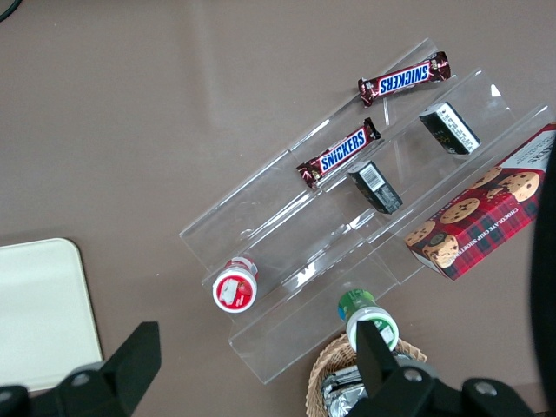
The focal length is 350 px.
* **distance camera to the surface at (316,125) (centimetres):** 57.1
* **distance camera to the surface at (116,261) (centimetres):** 58.4
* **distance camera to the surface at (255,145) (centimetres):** 57.4
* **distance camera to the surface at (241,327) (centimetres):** 55.4
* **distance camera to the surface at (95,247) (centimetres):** 58.0
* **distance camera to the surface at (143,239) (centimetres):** 58.1
